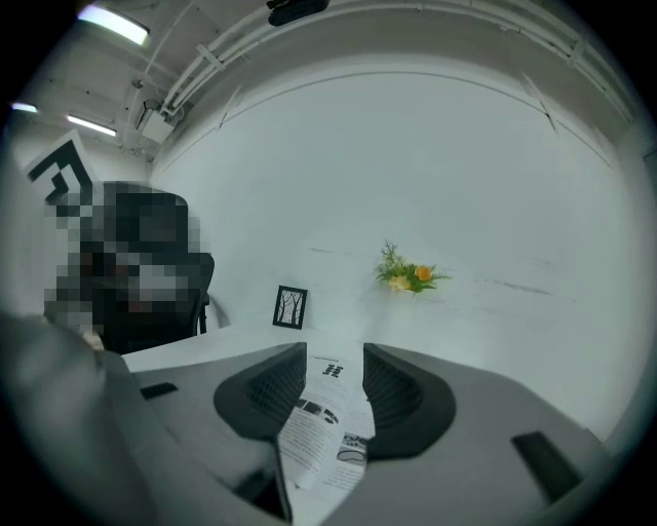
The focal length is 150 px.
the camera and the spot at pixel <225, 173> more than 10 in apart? Yes
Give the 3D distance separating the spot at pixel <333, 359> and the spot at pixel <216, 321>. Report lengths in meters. 0.878 m
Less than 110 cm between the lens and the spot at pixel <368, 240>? Yes
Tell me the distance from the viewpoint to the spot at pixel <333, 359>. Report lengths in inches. 13.4 in
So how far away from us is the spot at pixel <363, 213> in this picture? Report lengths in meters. 0.543 m
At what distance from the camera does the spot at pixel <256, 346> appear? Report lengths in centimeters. 40.0 cm
